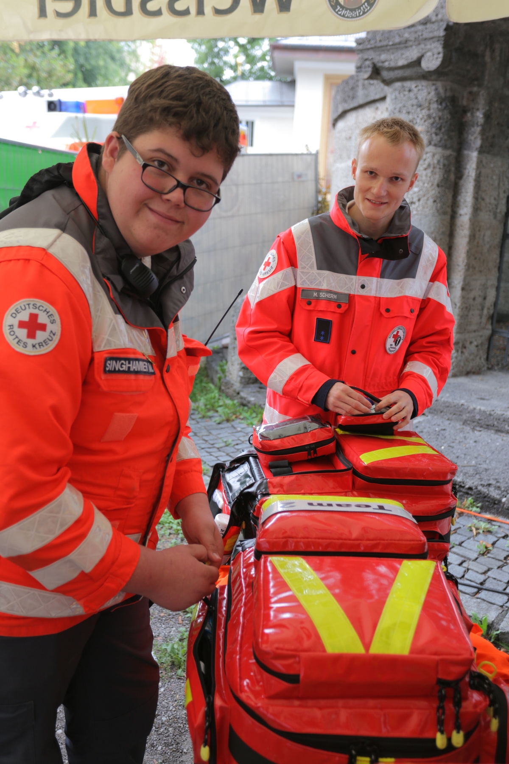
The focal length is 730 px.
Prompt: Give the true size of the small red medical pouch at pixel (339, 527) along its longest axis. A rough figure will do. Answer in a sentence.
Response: I'd guess 25 cm.

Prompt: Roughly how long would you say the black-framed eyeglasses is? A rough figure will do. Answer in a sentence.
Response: It's about 15 cm long.

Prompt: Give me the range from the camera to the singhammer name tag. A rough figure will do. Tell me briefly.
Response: 99 cm from the camera.

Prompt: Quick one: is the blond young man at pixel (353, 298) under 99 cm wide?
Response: Yes.

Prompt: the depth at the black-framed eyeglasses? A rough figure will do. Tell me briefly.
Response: 99 cm or so.

